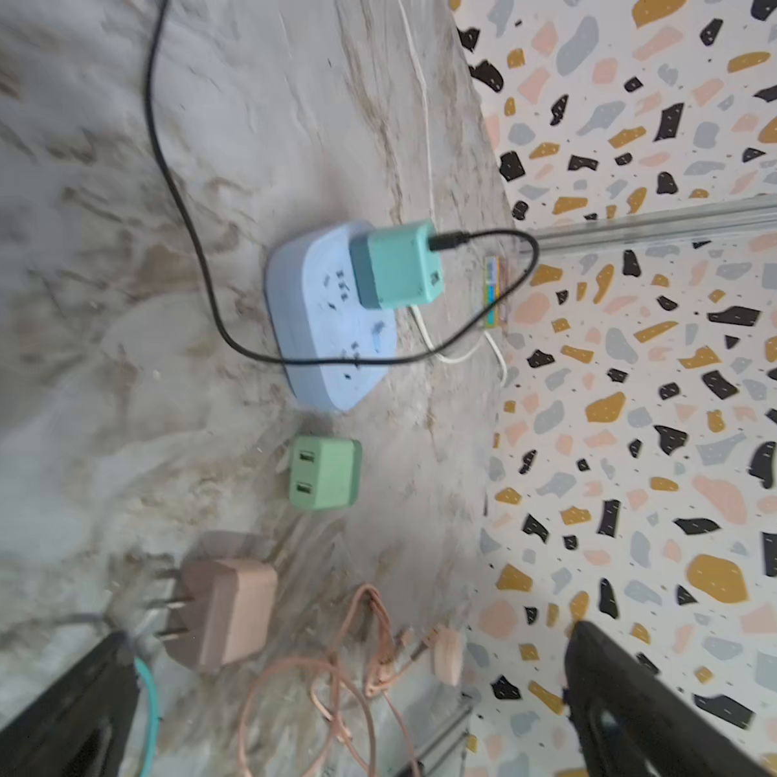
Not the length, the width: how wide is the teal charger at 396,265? About 5.0 cm.
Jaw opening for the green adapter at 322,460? About 4.6 cm.
